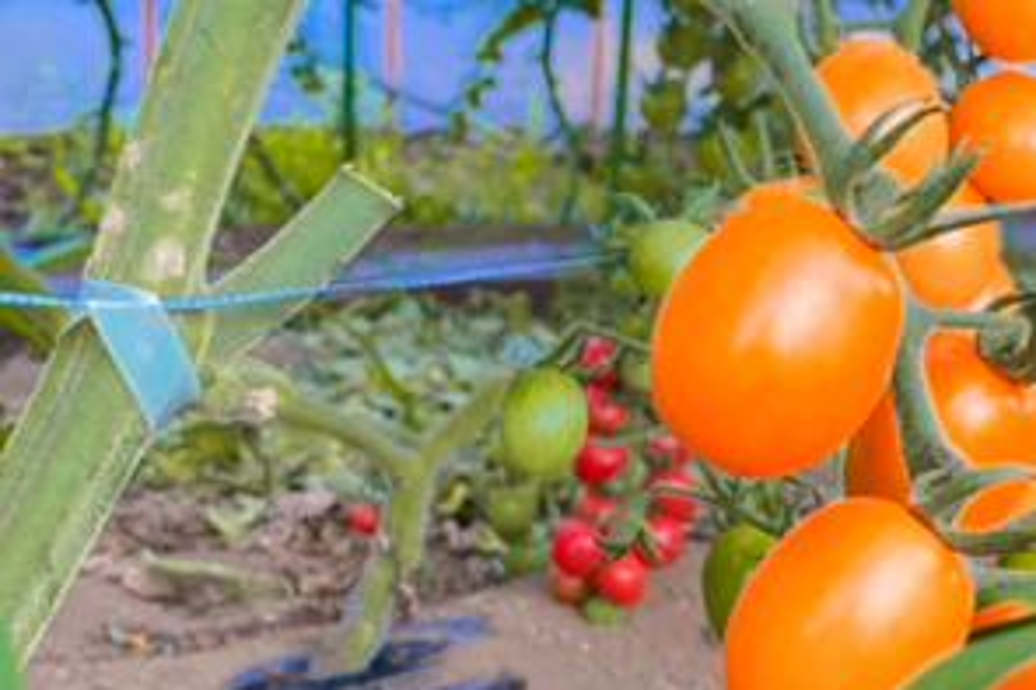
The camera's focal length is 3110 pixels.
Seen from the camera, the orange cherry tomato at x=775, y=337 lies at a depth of 51 centimetres.
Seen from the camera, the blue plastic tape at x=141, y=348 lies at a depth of 54 centimetres.
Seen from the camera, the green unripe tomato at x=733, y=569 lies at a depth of 65 centimetres.
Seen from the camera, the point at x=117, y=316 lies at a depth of 54 centimetres.
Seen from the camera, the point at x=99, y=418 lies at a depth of 55 centimetres.
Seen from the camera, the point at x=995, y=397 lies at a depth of 56 centimetres.
